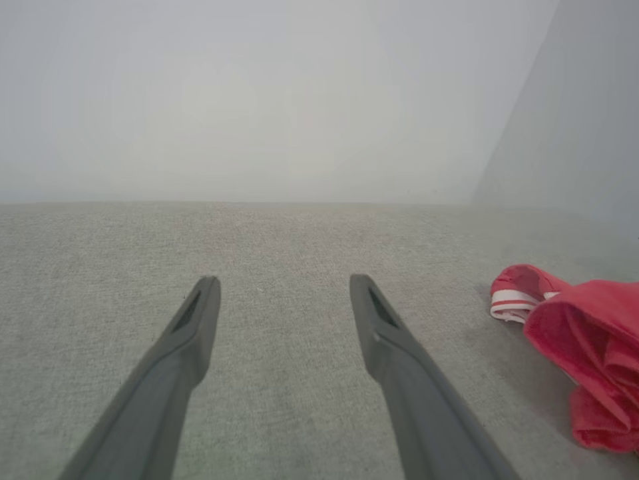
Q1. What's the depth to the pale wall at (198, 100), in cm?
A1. About 43.3 cm.

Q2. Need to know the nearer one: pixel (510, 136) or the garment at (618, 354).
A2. The garment at (618, 354).

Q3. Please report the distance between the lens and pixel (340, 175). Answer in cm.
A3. About 58.8 cm.

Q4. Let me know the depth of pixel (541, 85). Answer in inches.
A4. About 23.9 in.

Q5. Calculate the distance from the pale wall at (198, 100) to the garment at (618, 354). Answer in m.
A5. About 0.480 m.

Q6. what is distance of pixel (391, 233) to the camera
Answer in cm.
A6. About 34.1 cm.

